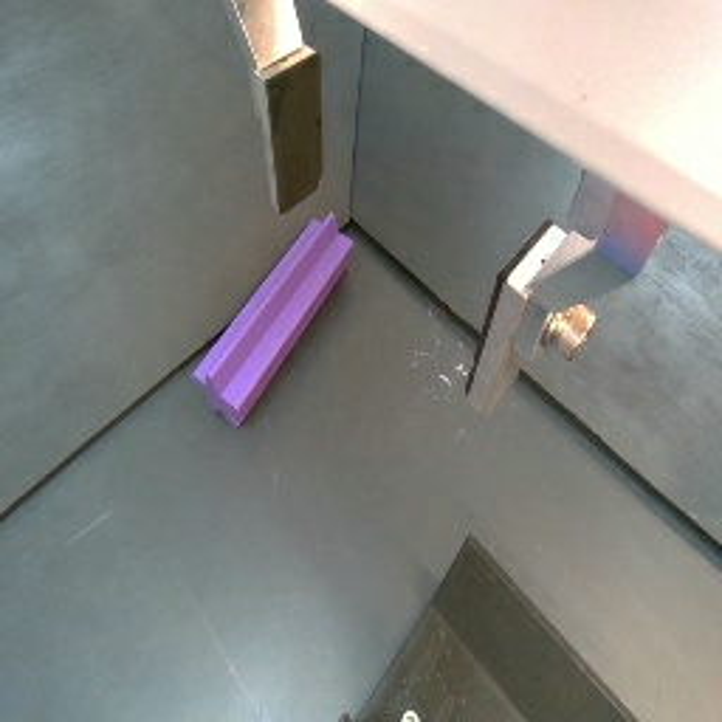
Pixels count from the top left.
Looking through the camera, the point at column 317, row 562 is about 11.0 in away.
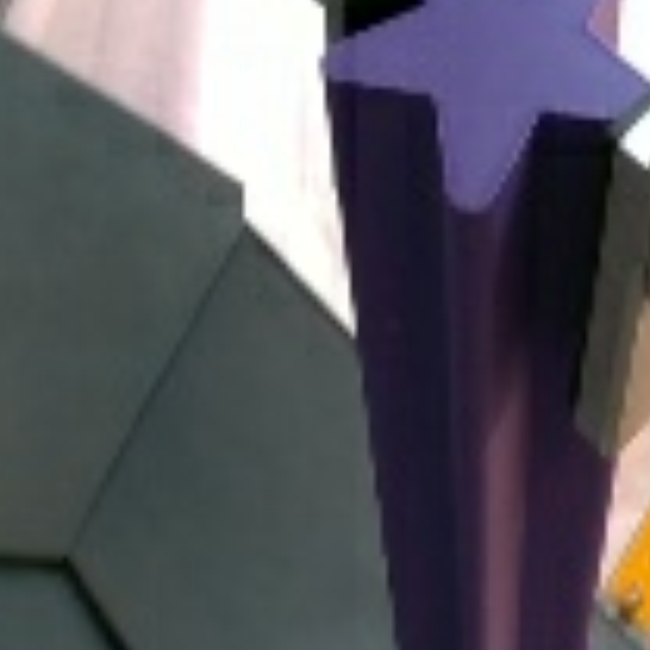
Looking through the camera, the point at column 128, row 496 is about 21.9 in away.
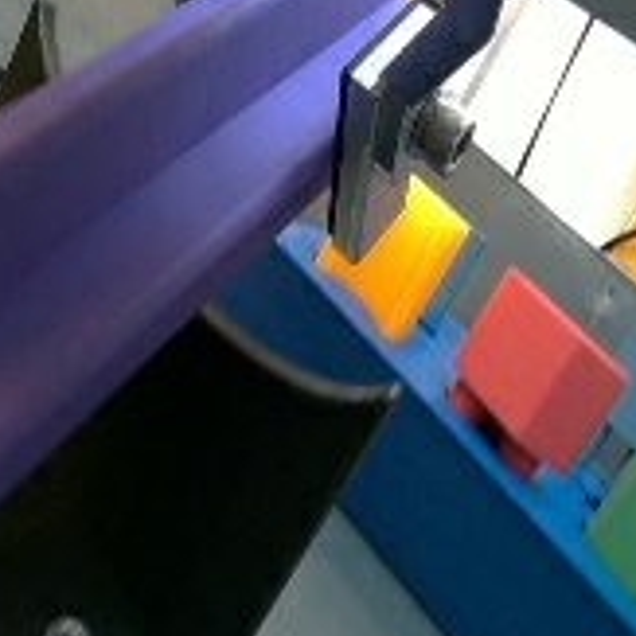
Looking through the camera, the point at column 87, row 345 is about 3.8 in away.
